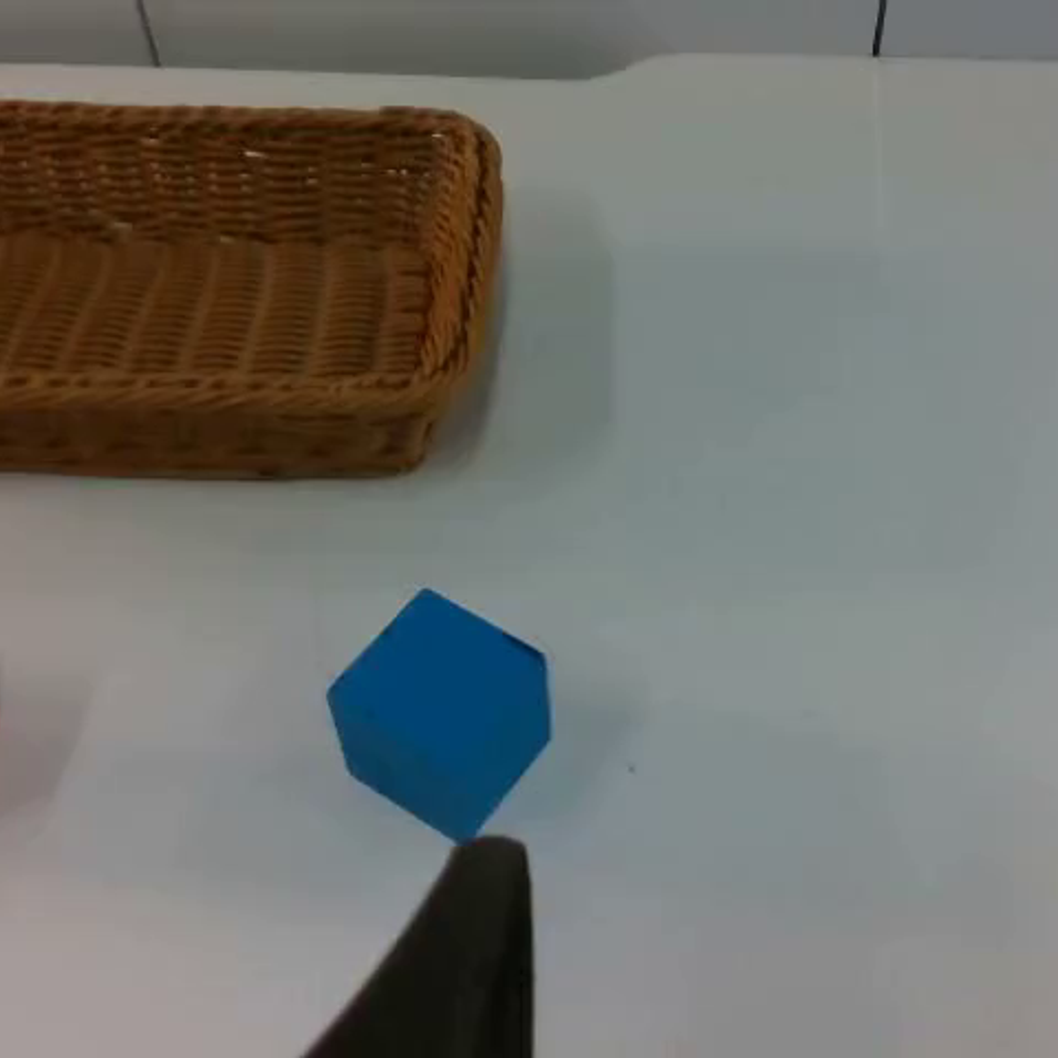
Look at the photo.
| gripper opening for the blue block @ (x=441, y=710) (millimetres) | 65 |
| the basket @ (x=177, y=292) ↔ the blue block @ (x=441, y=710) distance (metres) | 0.27 |
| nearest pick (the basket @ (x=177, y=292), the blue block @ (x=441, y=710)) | blue block |
